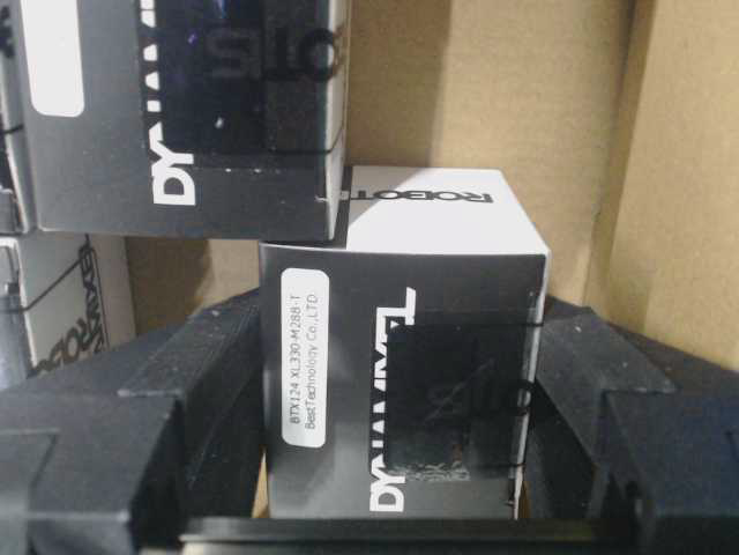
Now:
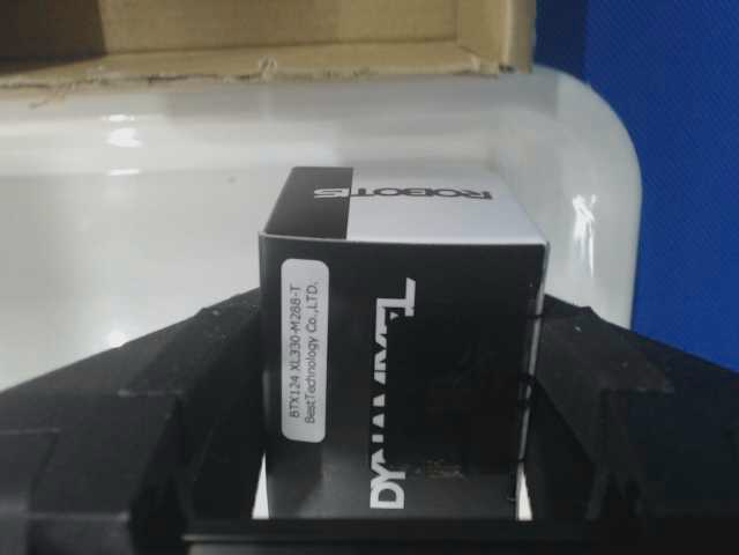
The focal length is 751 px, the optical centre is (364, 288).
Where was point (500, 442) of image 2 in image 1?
moved
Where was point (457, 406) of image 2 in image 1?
moved
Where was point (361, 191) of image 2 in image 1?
moved
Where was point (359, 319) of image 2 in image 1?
moved
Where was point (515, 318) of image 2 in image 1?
moved
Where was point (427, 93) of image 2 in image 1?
out of view
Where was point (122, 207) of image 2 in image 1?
out of view
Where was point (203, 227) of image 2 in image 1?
out of view
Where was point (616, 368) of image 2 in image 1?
on the gripper
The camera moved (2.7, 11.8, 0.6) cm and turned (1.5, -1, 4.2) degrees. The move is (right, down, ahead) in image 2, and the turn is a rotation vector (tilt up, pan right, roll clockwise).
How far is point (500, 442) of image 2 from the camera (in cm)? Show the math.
Same point in image 1: it moved, so can't triangulate
Depth ≈ 13.0 cm
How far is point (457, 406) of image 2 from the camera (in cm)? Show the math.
Same point in image 1: it moved, so can't triangulate
Depth ≈ 12.7 cm
